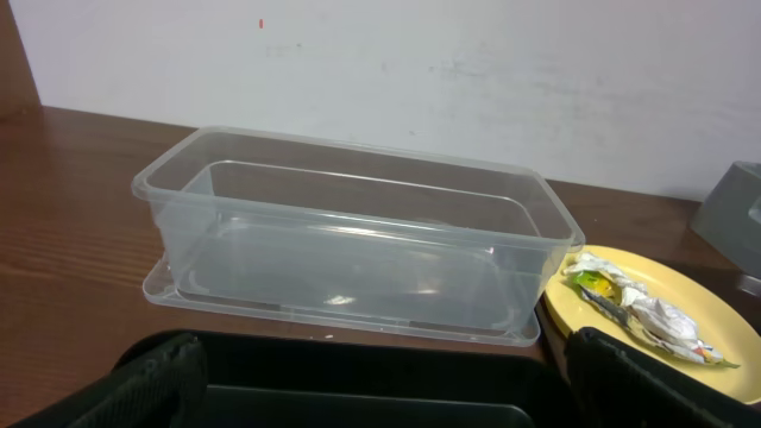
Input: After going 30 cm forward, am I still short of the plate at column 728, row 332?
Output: no
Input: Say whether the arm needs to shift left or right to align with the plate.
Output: Right, as far as I can tell.
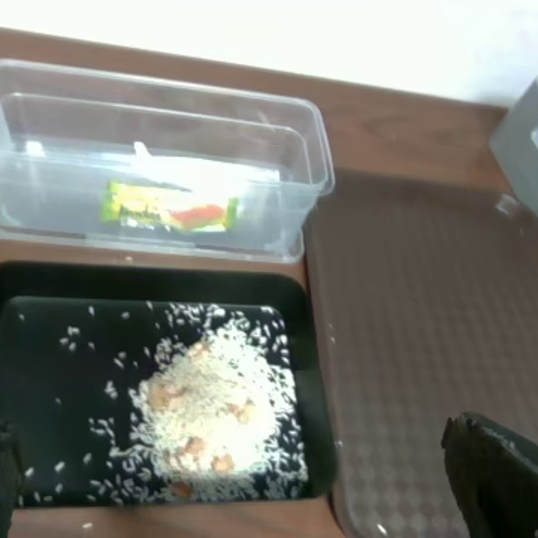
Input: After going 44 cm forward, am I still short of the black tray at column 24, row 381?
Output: no
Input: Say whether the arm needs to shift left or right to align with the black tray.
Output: Left, as far as I can tell.
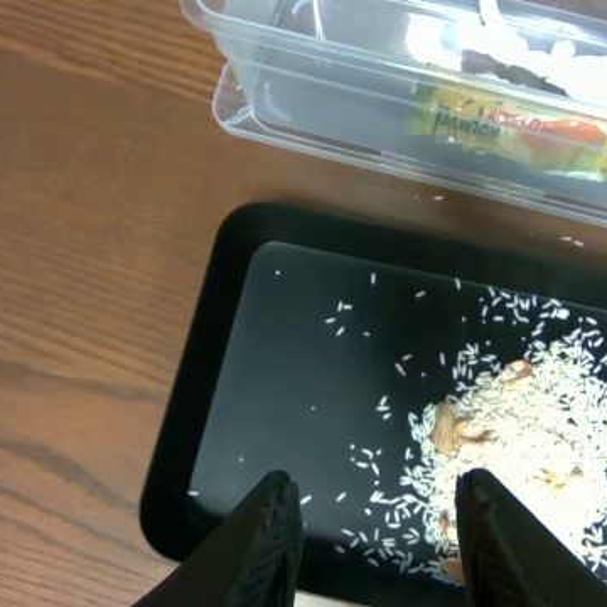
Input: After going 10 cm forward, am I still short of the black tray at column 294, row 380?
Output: yes
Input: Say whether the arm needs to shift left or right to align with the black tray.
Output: Left, as far as I can tell.
